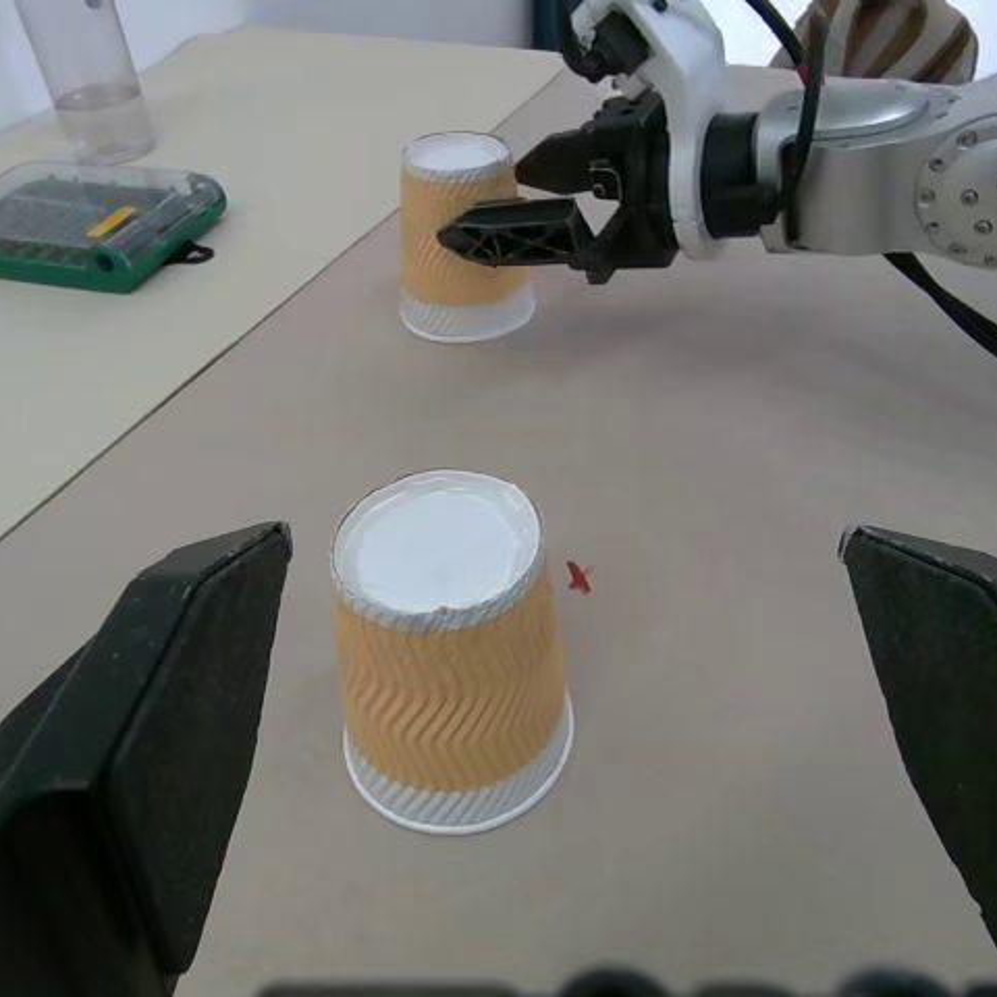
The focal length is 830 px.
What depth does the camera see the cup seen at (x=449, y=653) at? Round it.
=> 19 centimetres.
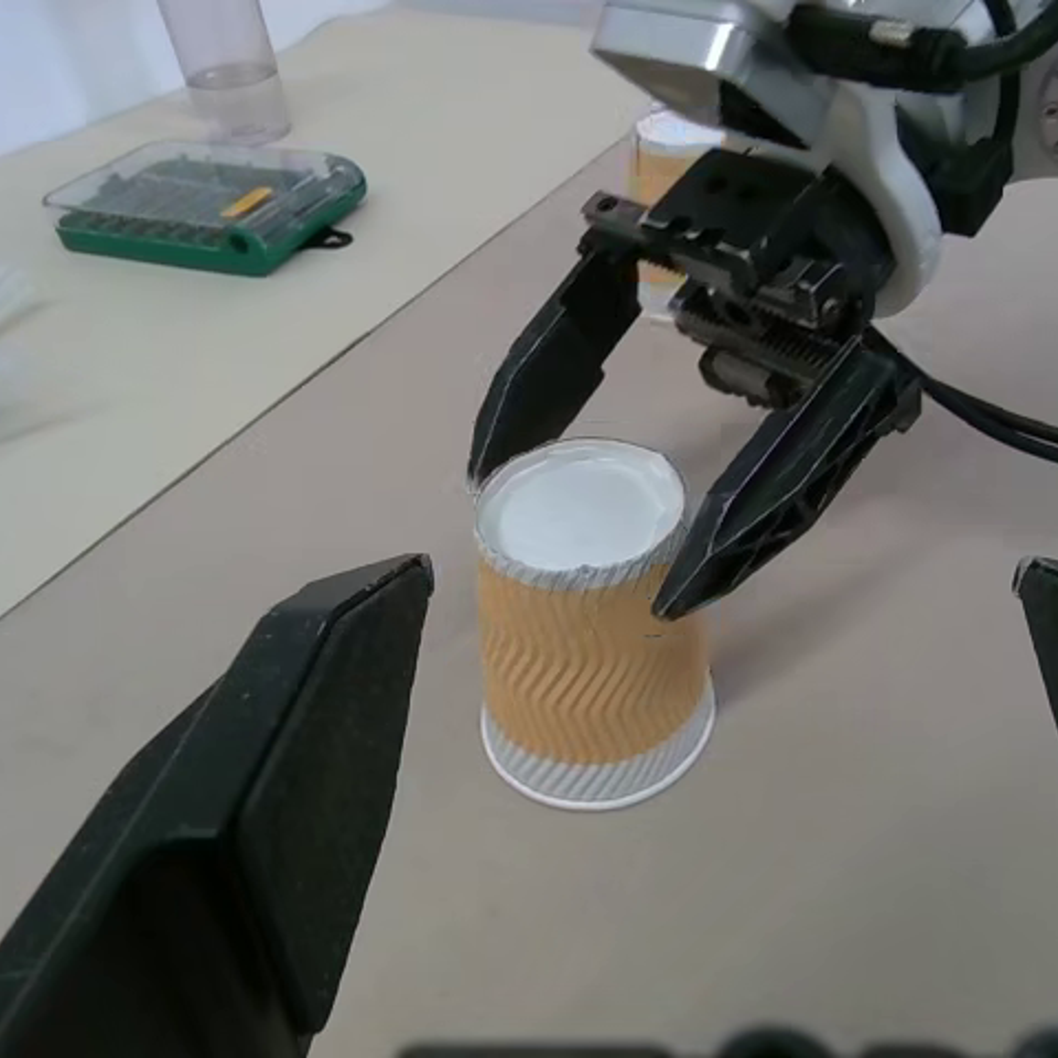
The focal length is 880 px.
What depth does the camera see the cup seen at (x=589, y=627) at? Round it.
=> 19 centimetres.
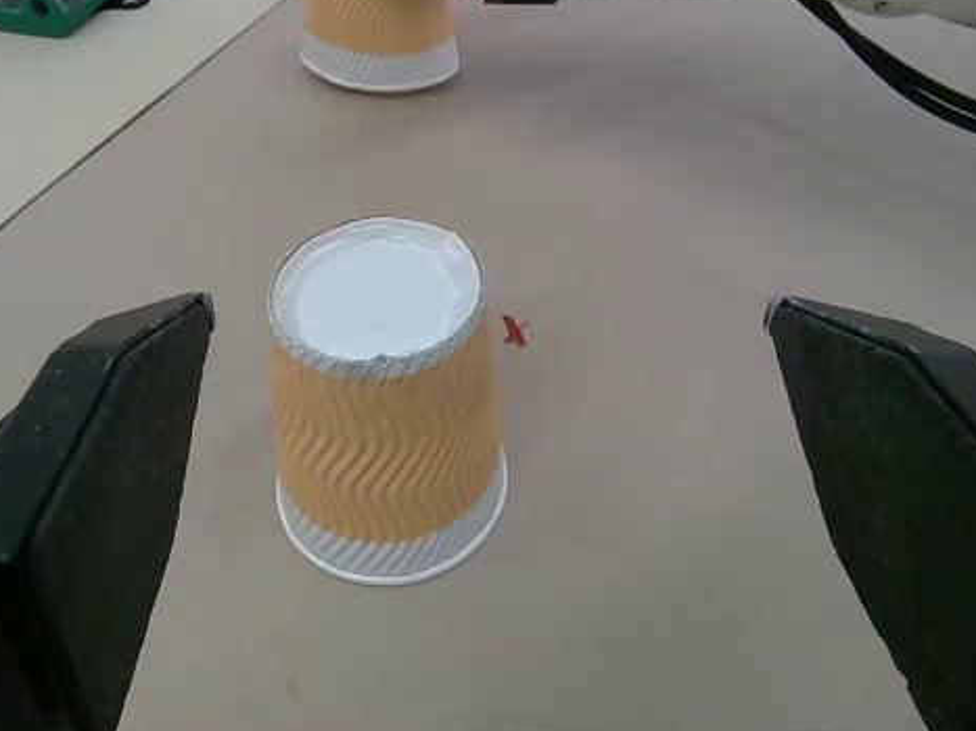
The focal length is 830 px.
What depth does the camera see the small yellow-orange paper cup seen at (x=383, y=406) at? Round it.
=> 19 centimetres.
